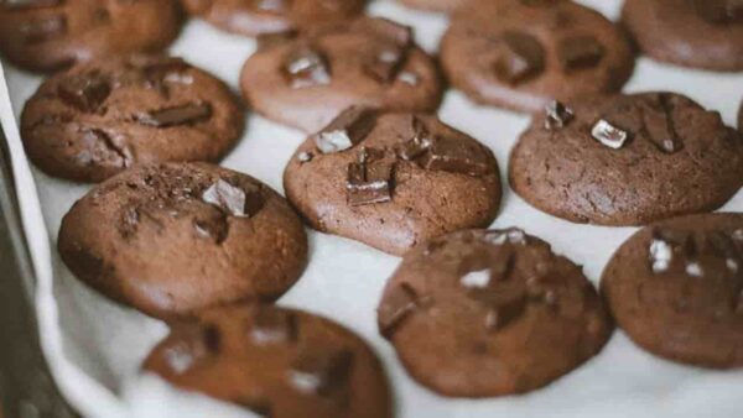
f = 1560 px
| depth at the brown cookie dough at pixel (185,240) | 431 millimeters. |
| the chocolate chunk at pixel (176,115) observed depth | 475 millimeters. |
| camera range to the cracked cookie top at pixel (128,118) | 474 millimeters. |
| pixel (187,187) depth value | 447 millimeters. |
